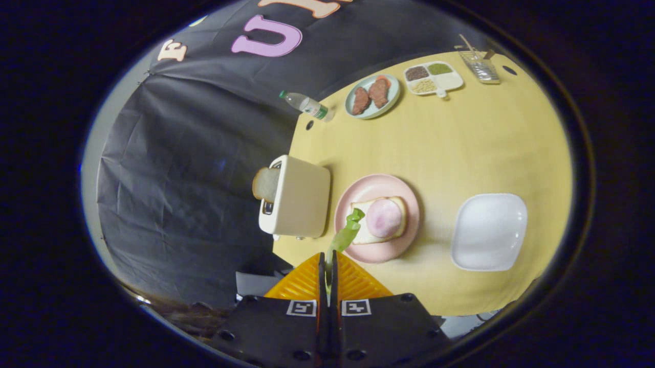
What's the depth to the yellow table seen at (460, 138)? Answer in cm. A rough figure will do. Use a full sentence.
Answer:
The yellow table seen at (460, 138) lies at roughly 25 centimeters from the camera.
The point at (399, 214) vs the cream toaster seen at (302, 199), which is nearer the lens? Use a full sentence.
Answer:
The point at (399, 214) and the cream toaster seen at (302, 199) differ in depth, and the closer of them is the point at (399, 214).
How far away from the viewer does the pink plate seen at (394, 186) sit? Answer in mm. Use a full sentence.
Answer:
The distance from the camera to the pink plate seen at (394, 186) is 336 millimeters.
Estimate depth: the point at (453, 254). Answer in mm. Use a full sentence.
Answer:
From the viewpoint of this photo, the point at (453, 254) is 216 millimeters away.
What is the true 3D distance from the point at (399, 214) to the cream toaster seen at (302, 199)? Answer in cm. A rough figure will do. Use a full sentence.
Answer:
The straight-line distance between the point at (399, 214) and the cream toaster seen at (302, 199) is 24 centimeters.
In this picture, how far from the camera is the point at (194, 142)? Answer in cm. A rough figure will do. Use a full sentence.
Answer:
Relative to the camera, the point at (194, 142) sits at a depth of 63 centimeters.
